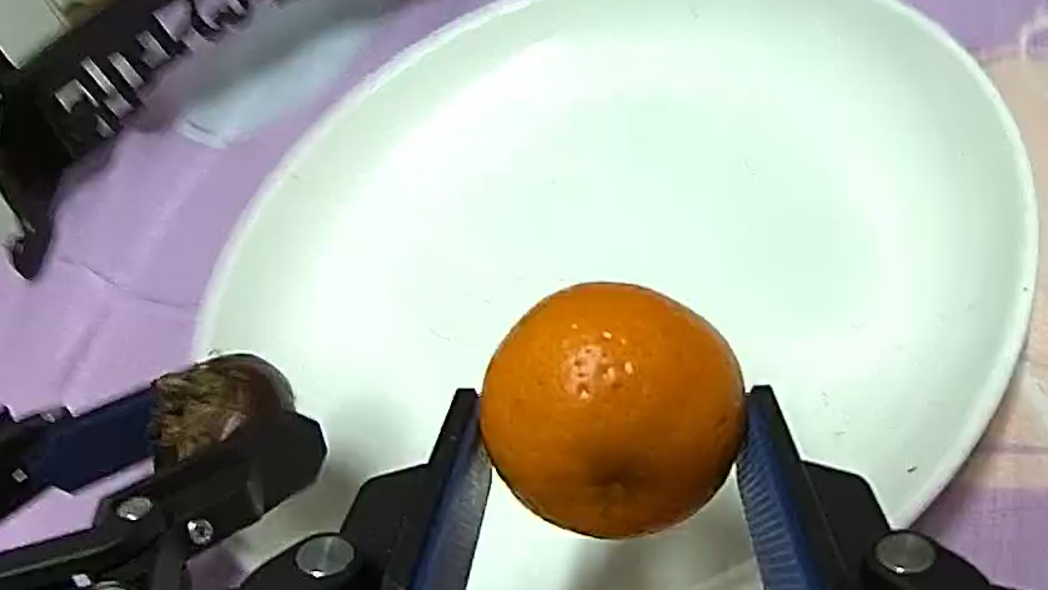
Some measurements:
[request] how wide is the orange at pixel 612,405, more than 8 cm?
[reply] No
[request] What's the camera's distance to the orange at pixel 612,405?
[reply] It's about 10.8 cm away.
